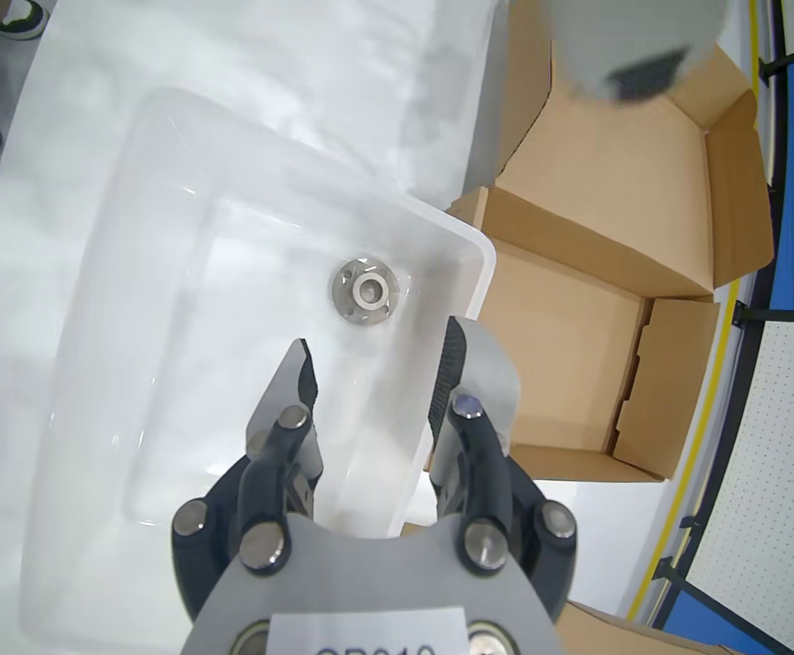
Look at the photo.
[request] Jaw opening for the silver flanged hub at (365,289) (cm)?
[reply] around 5.8 centimetres
